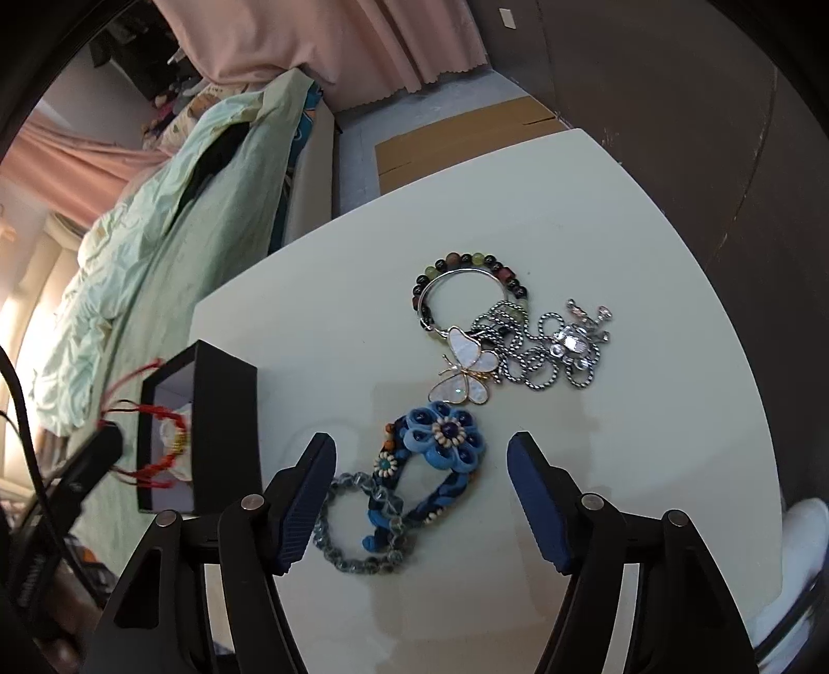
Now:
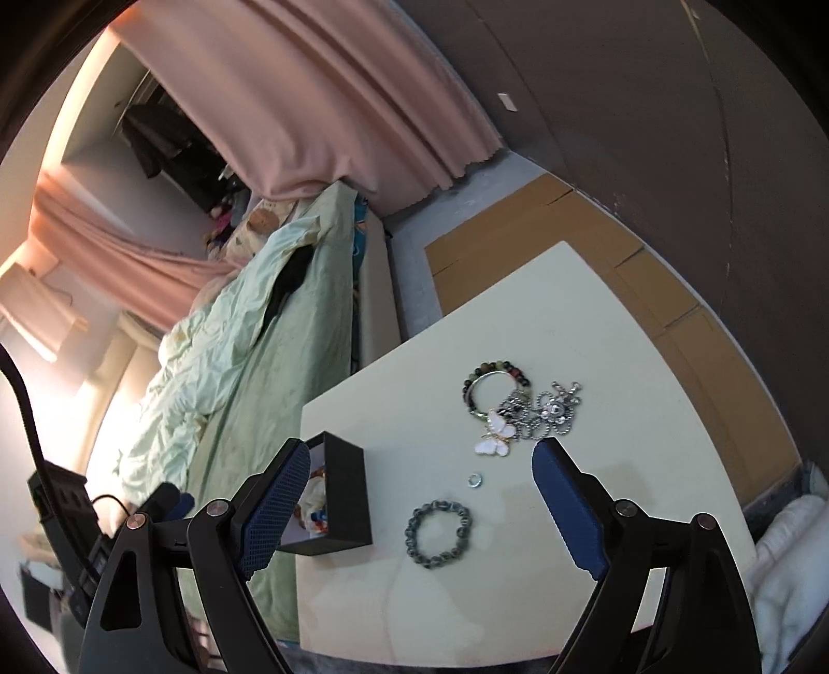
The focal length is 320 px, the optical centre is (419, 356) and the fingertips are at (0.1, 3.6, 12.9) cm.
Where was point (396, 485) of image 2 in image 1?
[302, 420]
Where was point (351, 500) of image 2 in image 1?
[229, 444]
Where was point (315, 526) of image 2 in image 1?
[176, 481]
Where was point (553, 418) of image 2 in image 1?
[569, 356]
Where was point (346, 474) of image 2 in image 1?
[226, 406]
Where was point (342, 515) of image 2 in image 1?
[214, 466]
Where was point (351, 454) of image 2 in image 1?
[236, 377]
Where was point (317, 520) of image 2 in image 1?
[179, 473]
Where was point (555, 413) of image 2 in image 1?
[575, 349]
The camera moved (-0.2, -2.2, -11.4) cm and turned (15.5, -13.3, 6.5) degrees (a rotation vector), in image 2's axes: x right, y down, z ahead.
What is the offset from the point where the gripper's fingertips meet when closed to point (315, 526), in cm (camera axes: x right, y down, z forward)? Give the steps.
In image 1: (176, 481)
Lens distortion: significant, but it mostly cancels in the depth
With the camera's turn undone = (176, 481) rotated by (-15.5, 13.3, -6.5) degrees = (270, 593)
Parallax in y = 593 - 526 = 67 px
Pixels from centre = 593 - 356 = 237 px
Depth = (focal length * move down - pixels from centre * move ahead) / parallax = (320 * (-2.2) - 237 * (-11.4)) / 67 = (-704 - (-2701.8)) / 67 = 1997.8 / 67 = 29.8 cm
Right of the camera ~ -11.2 cm
Down from the camera ~ 18.3 cm
From the fingertips = (right, down, depth) - fingertips = (-11.2, 18.3, 29.8) - (0.1, 3.6, 12.9) = (-11.3, 14.7, 16.9) cm
Would the fingertips close on that exact spot? no
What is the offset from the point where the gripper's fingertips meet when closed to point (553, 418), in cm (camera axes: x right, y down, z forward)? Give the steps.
In image 1: (569, 356)
Lens distortion: small
With the camera's turn undone = (569, 356) rotated by (-15.5, 13.3, -6.5) degrees = (684, 427)
Parallax in x = 684 - 553 = 131 px
Pixels from centre = 684 - 419 = 265 px
Depth = (focal length * move right - pixels from centre * move ahead) / parallax = (320 * (-0.2) - 265 * (-11.4)) / 131 = (-64 - (-3021)) / 131 = 2957 / 131 = 22.6 cm
Right of the camera ~ 10.2 cm
Down from the camera ~ 4.7 cm
From the fingertips = (right, down, depth) - fingertips = (10.2, 4.7, 22.6) - (0.1, 3.6, 12.9) = (10.1, 1.1, 9.7) cm
Would the fingertips close on that exact spot? no
